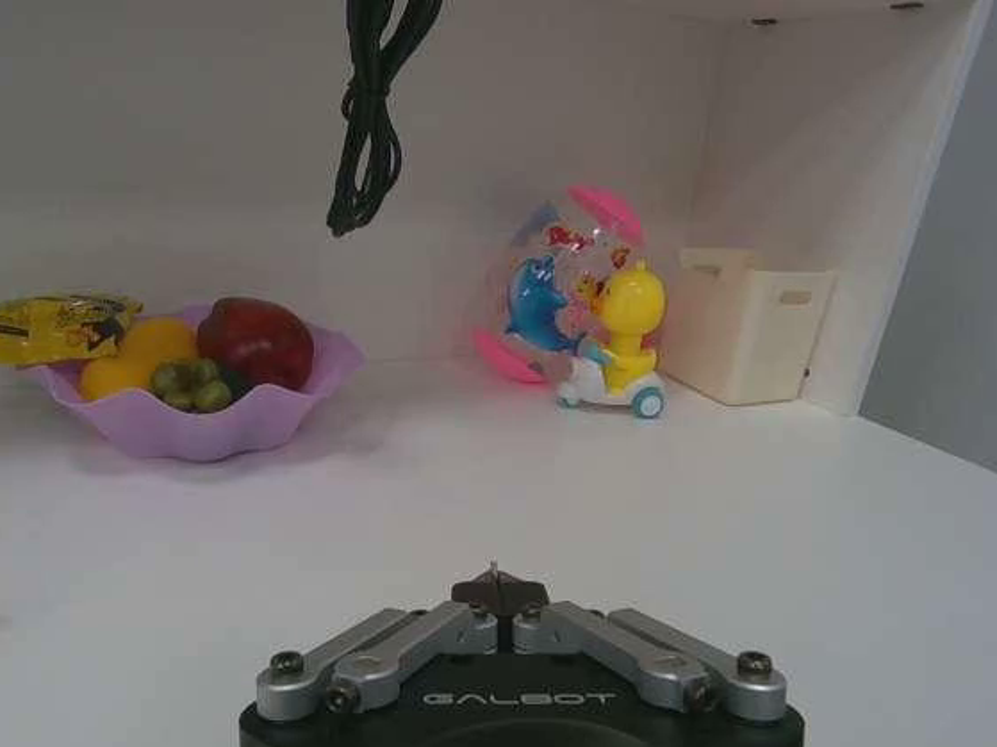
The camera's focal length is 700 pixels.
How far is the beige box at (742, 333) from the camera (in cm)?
60.9
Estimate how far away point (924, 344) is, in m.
0.886
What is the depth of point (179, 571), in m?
0.343
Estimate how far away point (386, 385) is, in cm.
60.8
